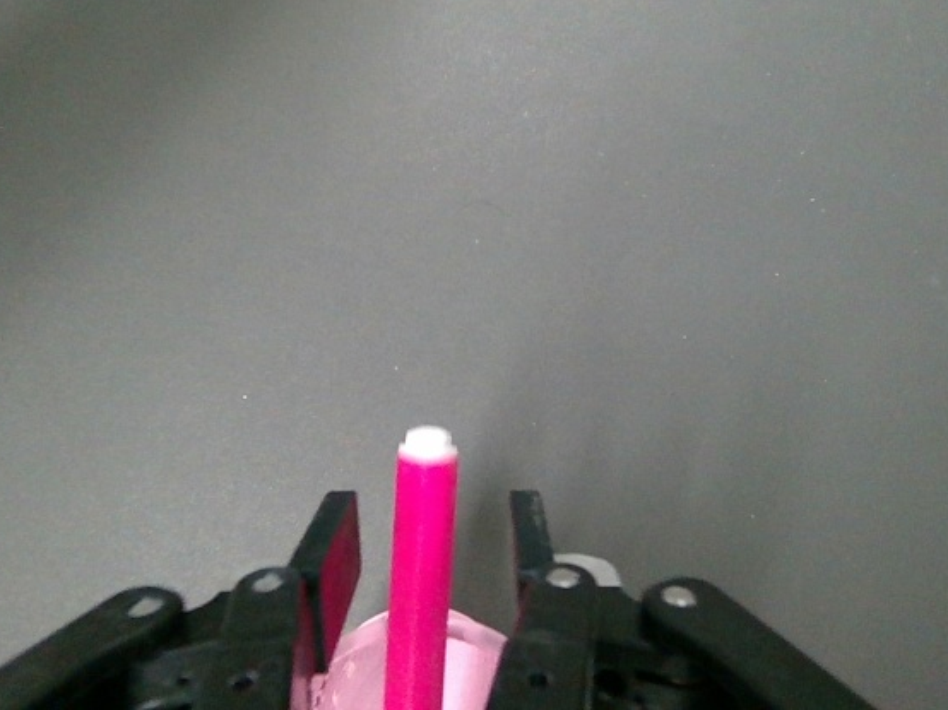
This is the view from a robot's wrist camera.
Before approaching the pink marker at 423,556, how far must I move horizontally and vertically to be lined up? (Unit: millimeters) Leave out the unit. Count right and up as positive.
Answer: [-1, +8]
